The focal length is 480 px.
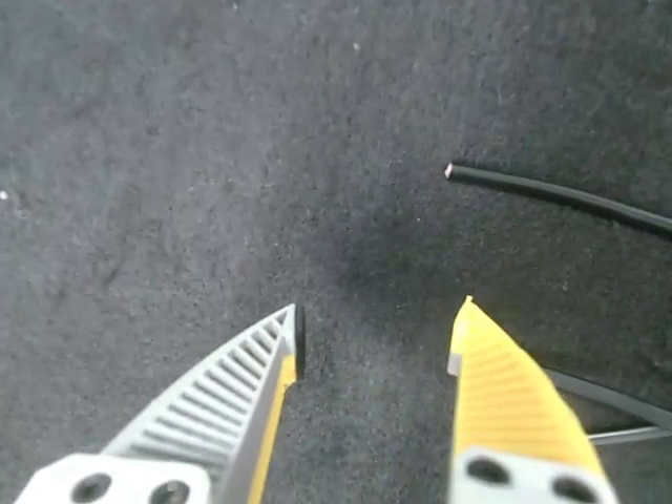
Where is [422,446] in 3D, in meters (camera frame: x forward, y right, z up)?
(0.152, 0.031, -0.064)

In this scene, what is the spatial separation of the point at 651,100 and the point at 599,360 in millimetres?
74

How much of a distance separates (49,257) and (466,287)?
0.391 ft

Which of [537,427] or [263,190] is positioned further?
[263,190]

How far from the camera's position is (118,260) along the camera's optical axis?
0.136 m

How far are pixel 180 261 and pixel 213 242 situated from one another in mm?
12

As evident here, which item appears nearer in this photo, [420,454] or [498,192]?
[498,192]

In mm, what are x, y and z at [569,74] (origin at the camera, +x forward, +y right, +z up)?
(119, 61, 43)

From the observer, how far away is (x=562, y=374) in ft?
0.472

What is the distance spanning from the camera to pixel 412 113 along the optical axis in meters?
0.122

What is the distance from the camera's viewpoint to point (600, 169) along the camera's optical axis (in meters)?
0.126

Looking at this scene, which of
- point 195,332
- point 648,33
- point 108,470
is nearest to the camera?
point 108,470

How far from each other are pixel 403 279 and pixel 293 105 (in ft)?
0.186

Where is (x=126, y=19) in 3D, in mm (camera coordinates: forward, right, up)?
(118, -49, 56)

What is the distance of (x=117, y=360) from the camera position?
146mm

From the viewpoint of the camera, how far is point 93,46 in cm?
12.0

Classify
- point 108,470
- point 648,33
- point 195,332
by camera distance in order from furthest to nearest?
point 195,332 → point 648,33 → point 108,470

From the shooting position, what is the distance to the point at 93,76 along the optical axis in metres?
0.122

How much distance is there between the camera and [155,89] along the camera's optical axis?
0.122 m

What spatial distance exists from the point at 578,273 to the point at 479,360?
52 mm

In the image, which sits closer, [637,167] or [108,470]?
[108,470]

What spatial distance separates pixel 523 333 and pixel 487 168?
0.050 m

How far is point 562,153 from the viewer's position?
0.409ft
